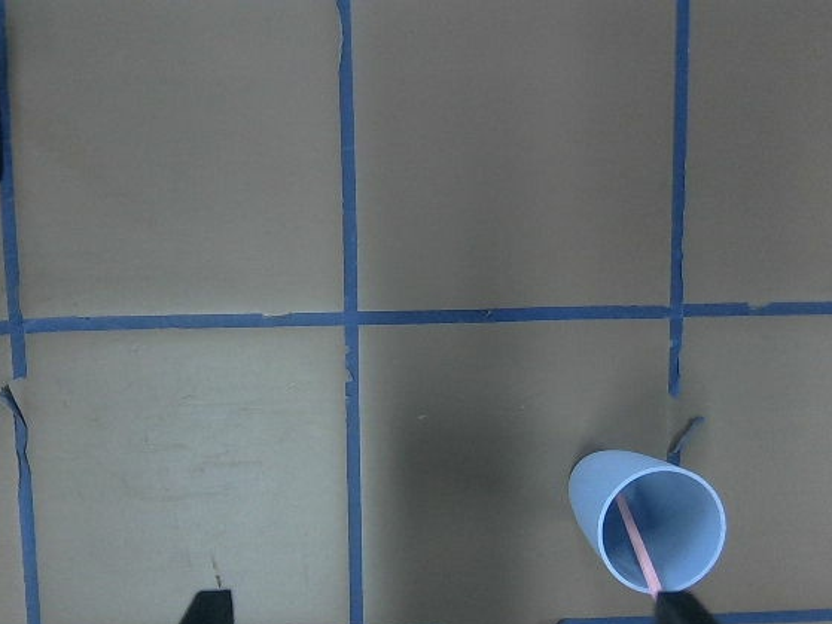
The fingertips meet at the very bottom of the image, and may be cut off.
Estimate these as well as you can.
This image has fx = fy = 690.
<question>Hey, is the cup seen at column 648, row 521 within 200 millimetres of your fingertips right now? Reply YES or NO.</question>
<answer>NO</answer>
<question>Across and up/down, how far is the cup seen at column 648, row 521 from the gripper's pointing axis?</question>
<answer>right by 177 millimetres / down by 95 millimetres</answer>
